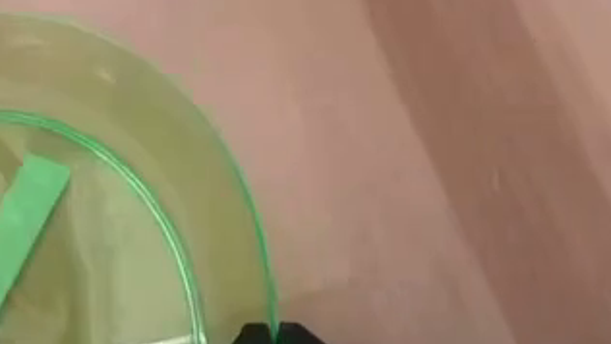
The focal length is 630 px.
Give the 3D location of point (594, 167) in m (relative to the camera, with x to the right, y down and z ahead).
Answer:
(0.053, 0.000, 0.126)

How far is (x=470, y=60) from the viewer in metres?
0.137

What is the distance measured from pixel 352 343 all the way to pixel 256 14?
76 millimetres

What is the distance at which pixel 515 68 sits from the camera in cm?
13.5

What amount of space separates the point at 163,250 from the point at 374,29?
6.5cm

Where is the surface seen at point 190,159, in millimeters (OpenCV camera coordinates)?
(-26, -3, 139)

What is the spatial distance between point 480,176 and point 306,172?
0.033m

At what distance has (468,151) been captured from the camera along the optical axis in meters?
0.129

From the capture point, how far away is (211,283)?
0.430 ft

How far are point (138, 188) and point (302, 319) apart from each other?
49 mm

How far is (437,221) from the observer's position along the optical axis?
12.4 cm

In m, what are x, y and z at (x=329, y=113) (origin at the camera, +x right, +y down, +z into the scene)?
(0.004, -0.012, 0.135)

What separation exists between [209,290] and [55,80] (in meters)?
0.064

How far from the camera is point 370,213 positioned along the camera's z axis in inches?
4.96

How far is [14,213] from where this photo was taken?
0.138 metres

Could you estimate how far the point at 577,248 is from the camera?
0.396 ft

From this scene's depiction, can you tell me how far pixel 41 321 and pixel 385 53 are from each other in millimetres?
94

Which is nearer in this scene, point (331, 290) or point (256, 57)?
point (331, 290)

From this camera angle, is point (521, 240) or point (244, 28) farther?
point (244, 28)

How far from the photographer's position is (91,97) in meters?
0.145
